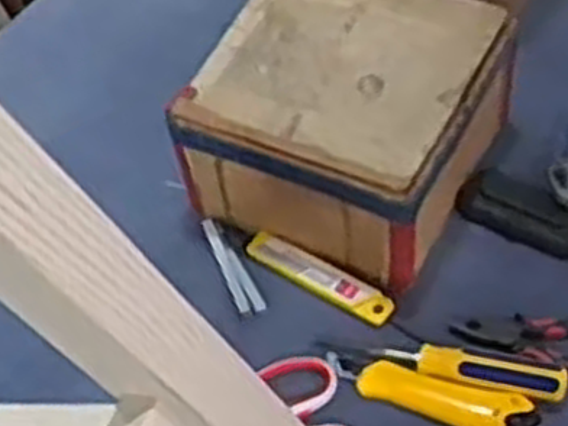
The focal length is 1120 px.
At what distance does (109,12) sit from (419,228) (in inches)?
19.26

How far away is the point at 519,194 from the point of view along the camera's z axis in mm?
939

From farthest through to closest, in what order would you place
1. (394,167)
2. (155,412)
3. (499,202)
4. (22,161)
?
(499,202), (394,167), (155,412), (22,161)

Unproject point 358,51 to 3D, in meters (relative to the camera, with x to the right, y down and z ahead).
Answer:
(0.061, -0.132, 0.927)

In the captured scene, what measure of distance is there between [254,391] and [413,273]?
1.512 ft

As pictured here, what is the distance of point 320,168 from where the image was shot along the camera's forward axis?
2.819ft

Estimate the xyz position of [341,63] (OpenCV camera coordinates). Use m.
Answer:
(0.047, -0.122, 0.925)

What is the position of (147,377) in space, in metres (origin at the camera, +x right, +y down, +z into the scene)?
(-0.050, 0.060, 0.411)

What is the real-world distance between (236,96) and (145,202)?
0.186 metres

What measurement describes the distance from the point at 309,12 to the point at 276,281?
0.226m

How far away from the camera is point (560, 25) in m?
1.134

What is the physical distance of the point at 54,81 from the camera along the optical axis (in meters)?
1.178

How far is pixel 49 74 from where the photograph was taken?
1186mm

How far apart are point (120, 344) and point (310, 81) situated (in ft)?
1.743

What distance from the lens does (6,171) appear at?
0.366m

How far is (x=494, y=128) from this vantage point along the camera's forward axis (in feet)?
3.160

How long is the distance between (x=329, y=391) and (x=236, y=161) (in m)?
0.197

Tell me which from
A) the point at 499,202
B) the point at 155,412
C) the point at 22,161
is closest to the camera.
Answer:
the point at 22,161

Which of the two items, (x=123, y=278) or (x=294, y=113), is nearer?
(x=123, y=278)

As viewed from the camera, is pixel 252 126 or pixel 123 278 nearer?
pixel 123 278

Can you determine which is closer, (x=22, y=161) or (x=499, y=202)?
(x=22, y=161)

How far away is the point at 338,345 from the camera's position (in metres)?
0.893

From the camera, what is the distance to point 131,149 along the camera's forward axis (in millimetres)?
1075
